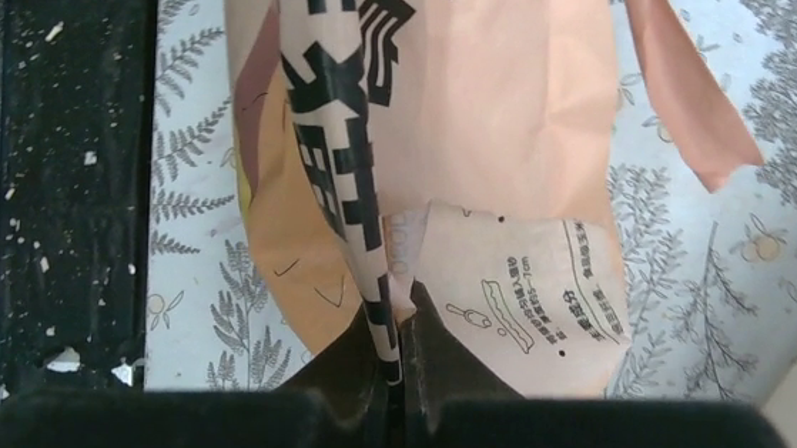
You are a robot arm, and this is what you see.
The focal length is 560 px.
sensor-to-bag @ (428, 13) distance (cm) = 11
